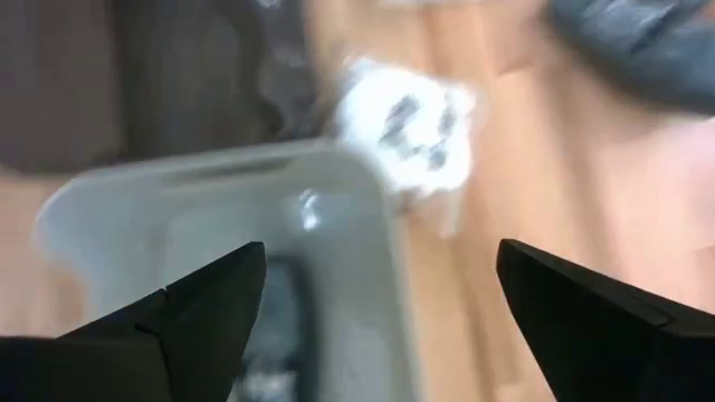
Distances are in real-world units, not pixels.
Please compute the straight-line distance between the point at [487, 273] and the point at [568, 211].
approximately 6.3 centimeters

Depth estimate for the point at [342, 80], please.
approximately 22.8 centimeters

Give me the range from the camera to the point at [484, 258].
approximately 22.0 centimeters

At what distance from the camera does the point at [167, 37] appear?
approximately 23.0 centimeters

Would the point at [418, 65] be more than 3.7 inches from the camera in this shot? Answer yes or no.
yes

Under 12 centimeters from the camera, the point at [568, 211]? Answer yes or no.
no

